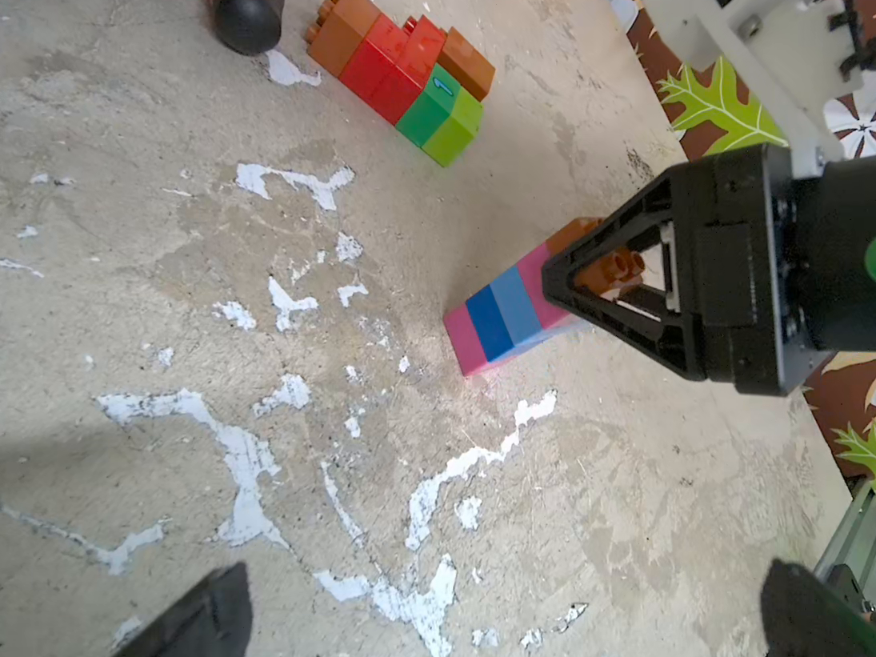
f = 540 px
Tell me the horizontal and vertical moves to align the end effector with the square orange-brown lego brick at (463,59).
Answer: 0.032 meters to the left, 0.057 meters up
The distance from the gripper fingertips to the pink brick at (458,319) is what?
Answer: 0.184 meters
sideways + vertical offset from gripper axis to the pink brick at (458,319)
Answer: 0.028 meters to the left, 0.047 meters down
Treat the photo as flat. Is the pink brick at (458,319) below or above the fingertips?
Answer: Above
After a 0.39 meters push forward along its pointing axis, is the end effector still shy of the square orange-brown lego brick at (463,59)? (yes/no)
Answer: No
